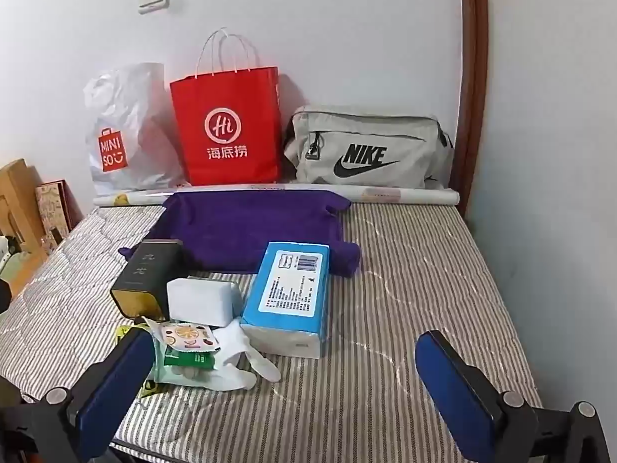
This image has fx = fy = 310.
Hey, how wide's the blue box at pixel (285, 305)? Reply in plain English.
It's about 9.3 cm across.

which one is more distant the white block at pixel (196, 300) or the grey Nike bag at pixel (338, 144)
Reply in plain English.
The more distant is the grey Nike bag.

i need the depth for the blue box at pixel (285, 305)
Reply in plain English.
Somewhere near 35.0 cm.

